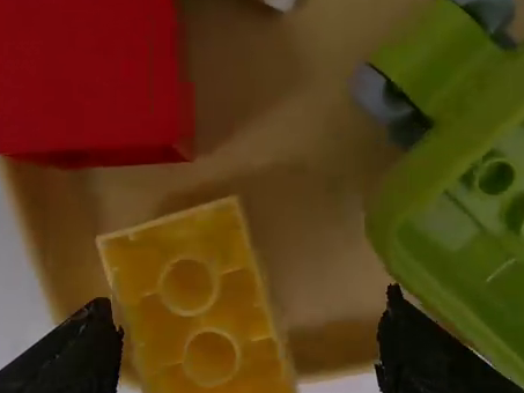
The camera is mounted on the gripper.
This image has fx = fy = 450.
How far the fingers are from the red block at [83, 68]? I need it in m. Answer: 0.060
